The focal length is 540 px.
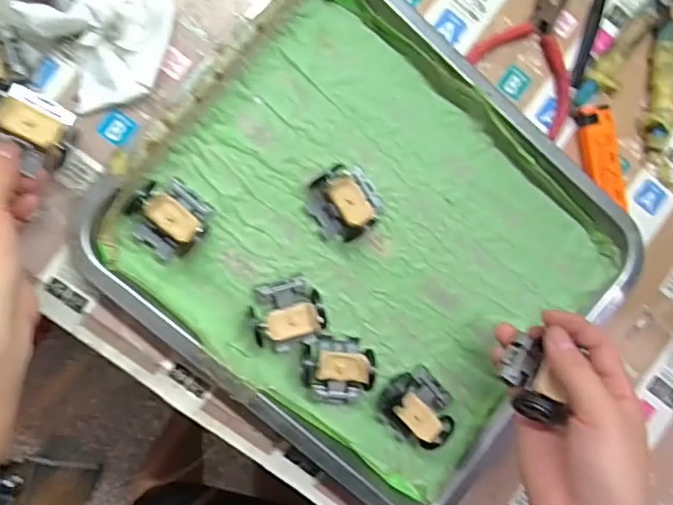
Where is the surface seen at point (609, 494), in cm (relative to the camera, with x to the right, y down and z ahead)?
(13.2, 11.7, 27.2)

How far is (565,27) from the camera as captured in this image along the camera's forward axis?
38.6 cm

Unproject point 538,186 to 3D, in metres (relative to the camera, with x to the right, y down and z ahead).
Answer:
(0.142, -0.047, 0.386)

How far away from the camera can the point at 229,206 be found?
353 millimetres

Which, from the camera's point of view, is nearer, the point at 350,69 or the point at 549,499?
the point at 549,499

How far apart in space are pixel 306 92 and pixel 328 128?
0.092 feet

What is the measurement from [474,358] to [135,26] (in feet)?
1.027

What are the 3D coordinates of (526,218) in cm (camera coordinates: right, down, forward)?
(13.5, -2.4, 39.2)

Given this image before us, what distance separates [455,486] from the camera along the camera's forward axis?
0.370m

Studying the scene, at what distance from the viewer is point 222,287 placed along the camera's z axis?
1.163 ft

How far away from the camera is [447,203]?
0.382 meters

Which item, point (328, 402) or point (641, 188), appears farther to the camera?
point (641, 188)

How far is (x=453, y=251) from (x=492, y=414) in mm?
115

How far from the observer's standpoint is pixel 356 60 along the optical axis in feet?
1.188

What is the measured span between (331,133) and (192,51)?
10.5cm

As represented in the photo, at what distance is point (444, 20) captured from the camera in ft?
1.222

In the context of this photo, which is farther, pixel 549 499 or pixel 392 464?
pixel 392 464

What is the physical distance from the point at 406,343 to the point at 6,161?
26.9cm

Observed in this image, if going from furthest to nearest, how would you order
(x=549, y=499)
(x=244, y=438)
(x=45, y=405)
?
(x=45, y=405) → (x=244, y=438) → (x=549, y=499)

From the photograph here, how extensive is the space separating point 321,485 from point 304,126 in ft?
0.810

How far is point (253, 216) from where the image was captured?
0.358 metres

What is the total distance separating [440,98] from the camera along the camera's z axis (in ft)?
1.215

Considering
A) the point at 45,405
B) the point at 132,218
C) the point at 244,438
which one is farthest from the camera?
the point at 45,405
